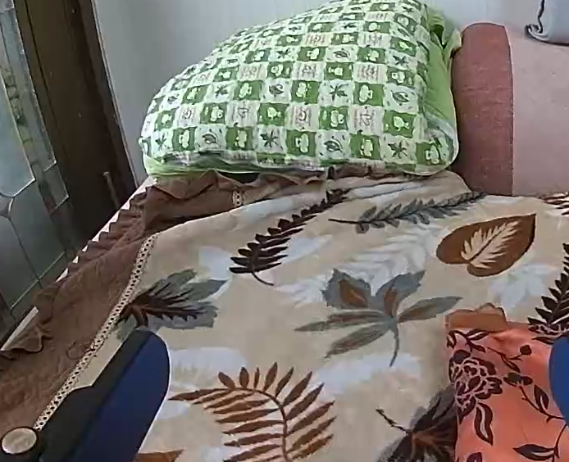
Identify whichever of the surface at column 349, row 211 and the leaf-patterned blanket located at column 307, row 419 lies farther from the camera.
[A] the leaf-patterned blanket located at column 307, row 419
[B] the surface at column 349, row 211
B
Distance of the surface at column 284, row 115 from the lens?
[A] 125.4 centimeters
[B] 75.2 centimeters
B
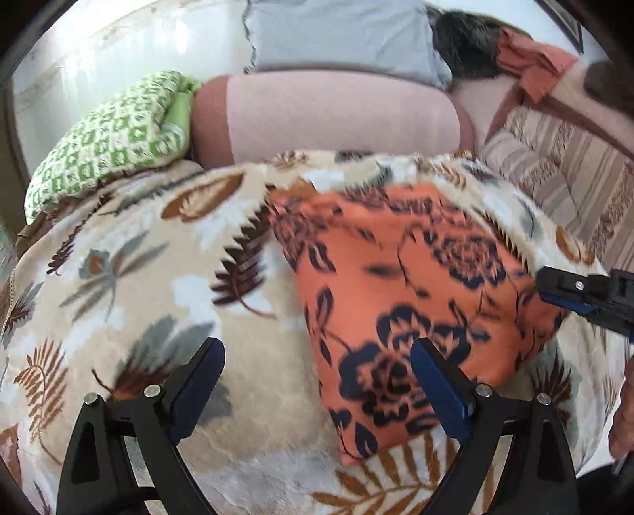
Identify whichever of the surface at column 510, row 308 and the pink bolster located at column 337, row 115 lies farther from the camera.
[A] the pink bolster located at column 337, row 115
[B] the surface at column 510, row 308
A
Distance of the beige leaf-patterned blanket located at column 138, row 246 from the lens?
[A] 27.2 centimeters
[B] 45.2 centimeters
A
